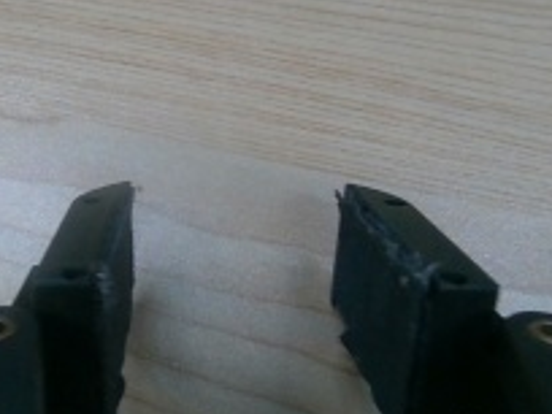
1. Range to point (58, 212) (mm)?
116
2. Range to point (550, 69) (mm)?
148
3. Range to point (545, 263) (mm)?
123
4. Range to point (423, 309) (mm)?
72
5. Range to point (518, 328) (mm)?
73
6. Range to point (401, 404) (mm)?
76
